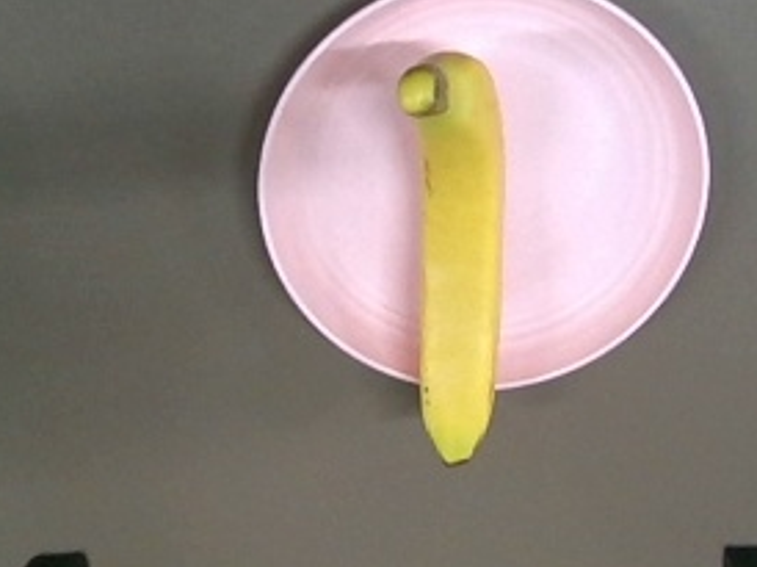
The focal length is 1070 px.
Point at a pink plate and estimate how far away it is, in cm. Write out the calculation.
Location: (603, 136)
Edges: (261, 179), (708, 179)
Apparent size = 708 − 261 = 447 px
Physical size ≈ 19.6 cm
Distance = focal length × physical size ÷ apparent size = 1070 × 19.6 ÷ 447 = 46.9 cm
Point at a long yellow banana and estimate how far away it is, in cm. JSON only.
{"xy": [446, 89], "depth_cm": 38.9}
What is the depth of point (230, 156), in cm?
47.3
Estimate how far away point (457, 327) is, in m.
0.465
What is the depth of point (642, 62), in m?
0.457
